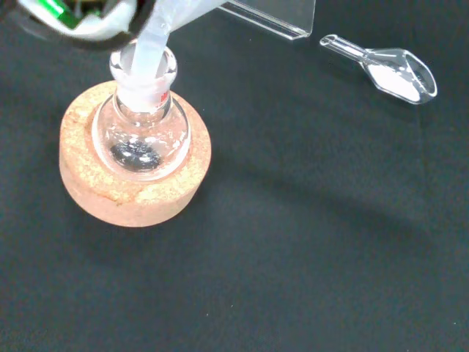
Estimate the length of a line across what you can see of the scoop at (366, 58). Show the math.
Real span: about 10.6 cm
Endpoints: (322, 39), (436, 89)
Span in the image = sqrt((436 - 322)^2 + (89 - 39)^2) = 124 px
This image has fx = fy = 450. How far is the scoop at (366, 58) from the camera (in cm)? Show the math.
Distance from the camera = focal length * real span / span in the image = 450 * 10.6 / 124 = 38.5 cm
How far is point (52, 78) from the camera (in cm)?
27.0
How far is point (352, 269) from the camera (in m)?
0.283
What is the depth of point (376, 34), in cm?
40.9
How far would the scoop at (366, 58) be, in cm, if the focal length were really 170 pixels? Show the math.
Distance from the camera = focal length * real span / span in the image = 170 * 10.6 / 124 = 14.5 cm
